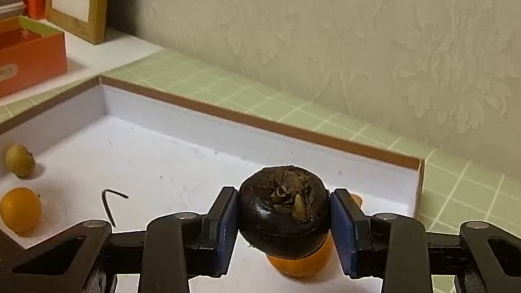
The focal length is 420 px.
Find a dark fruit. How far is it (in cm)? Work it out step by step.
Pixel: (284, 201)
Edges: (283, 166), (283, 258)
Size in pixels = 258 − 166 = 92 px
Real size ≈ 3.2 cm
Distance from the camera = focal length × real size / size in pixels = 420 × 3.2 / 92 = 14.6 cm
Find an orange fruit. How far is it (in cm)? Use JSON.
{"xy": [21, 204], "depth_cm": 24.3}
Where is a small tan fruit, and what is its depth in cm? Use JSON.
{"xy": [18, 159], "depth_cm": 29.6}
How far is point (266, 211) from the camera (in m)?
0.132
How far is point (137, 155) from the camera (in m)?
0.360
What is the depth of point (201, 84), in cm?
50.2
